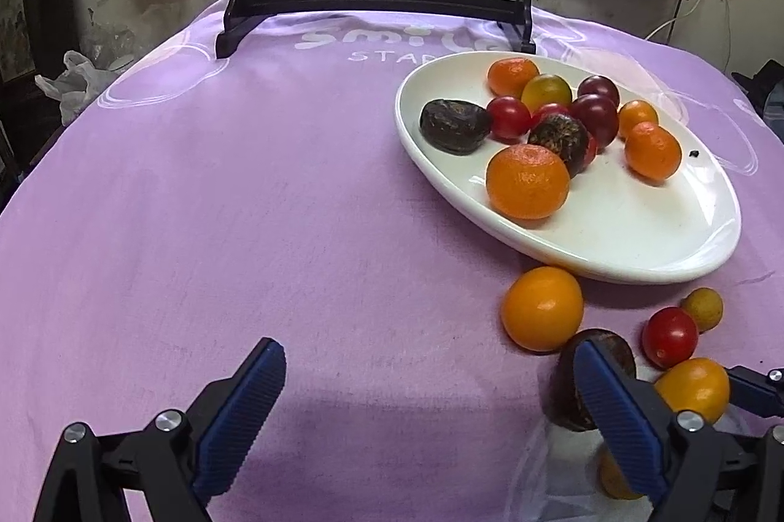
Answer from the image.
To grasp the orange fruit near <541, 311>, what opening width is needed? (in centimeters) 3.8
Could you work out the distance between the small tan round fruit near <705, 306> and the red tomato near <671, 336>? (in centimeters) 4.3
